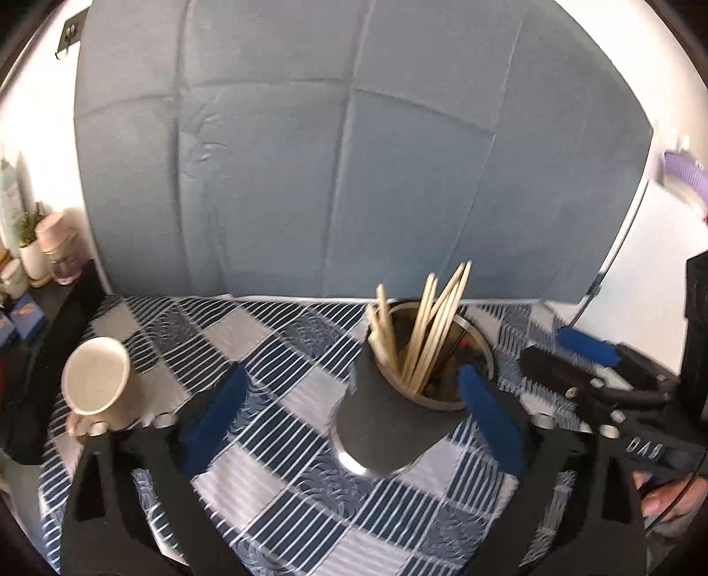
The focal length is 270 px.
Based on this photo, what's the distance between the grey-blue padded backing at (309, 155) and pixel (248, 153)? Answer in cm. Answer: My estimate is 6.7 centimetres.
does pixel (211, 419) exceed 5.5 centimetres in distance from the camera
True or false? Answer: true
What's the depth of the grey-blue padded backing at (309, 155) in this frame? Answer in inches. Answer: The grey-blue padded backing at (309, 155) sits about 10.4 inches away.
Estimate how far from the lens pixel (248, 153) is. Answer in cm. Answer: I'd say 25.0 centimetres.
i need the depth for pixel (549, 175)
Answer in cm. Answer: Depth: 31.4 centimetres.
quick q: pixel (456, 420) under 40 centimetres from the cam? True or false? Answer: true
